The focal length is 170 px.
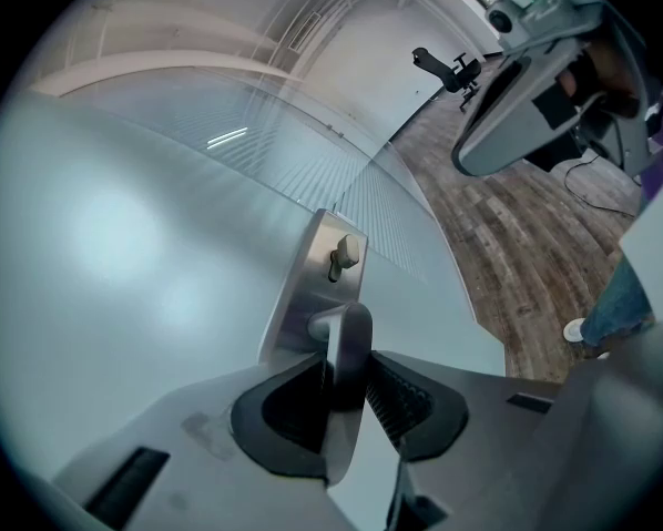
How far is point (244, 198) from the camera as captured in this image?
1.007ft

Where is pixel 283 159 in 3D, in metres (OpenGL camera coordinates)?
(-0.156, 0.338, -0.476)

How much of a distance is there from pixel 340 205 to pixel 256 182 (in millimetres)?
263

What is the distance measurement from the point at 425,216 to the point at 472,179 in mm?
717

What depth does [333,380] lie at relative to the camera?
0.284ft

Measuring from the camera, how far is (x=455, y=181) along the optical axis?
1.35 metres

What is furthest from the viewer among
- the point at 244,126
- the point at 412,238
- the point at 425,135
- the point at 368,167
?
the point at 425,135

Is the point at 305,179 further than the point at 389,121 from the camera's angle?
No

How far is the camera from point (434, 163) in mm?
1762

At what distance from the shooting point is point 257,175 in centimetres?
36.9

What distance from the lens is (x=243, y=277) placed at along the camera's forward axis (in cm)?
23.9

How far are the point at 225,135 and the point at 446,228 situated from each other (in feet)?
5.18

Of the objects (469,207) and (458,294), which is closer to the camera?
(458,294)

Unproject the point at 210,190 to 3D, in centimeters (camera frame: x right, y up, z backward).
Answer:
(-23.1, 14.3, -26.7)

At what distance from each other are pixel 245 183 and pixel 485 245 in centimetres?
136.4

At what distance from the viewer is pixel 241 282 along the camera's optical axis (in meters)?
0.23

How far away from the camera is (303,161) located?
21.26 inches
